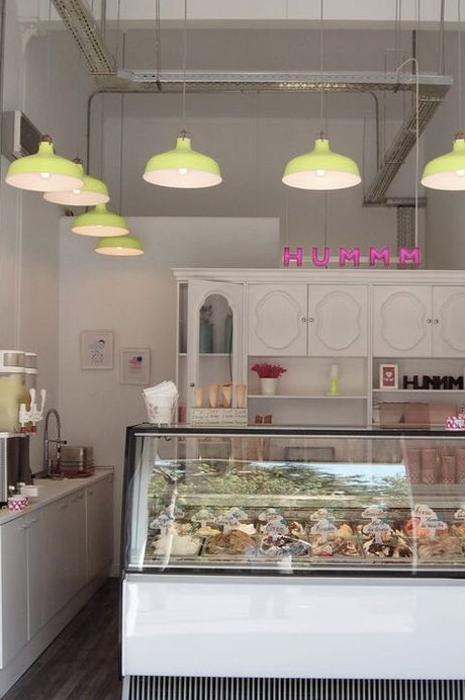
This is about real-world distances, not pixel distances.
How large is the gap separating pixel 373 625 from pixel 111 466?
13.4 feet

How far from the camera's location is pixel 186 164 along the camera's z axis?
13.0ft

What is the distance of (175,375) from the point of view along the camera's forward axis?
7321 mm

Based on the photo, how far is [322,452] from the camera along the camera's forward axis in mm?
3897

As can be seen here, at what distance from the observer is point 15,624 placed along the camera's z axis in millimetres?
4298

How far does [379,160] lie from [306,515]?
19.4ft

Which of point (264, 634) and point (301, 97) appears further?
point (301, 97)

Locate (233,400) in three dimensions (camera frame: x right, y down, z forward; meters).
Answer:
(0.00, 0.29, 4.61)

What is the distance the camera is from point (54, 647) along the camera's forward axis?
196 inches

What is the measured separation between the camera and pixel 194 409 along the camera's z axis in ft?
14.5

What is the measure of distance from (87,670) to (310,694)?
1.44m

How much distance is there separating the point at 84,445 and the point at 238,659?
12.8 feet

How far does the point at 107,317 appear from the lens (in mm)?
7431

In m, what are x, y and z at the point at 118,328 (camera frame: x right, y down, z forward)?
(-1.05, -0.20, 7.43)

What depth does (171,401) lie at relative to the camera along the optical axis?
4.13 meters

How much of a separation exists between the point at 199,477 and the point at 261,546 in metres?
0.45

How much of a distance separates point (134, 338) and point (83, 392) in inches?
27.2

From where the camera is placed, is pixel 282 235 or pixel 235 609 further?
pixel 282 235

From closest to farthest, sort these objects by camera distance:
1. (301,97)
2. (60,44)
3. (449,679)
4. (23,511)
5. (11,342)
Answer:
(449,679)
(23,511)
(11,342)
(60,44)
(301,97)

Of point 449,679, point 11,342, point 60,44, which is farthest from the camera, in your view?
point 60,44

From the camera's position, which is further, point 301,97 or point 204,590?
point 301,97

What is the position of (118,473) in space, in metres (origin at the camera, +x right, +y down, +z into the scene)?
(-1.05, 1.15, 7.41)

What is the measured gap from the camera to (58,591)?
16.9 feet
